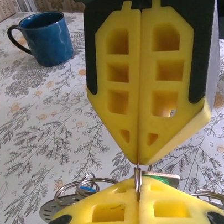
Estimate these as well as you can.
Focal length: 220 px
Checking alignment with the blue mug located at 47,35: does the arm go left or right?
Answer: left
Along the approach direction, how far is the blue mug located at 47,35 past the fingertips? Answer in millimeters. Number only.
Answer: 354
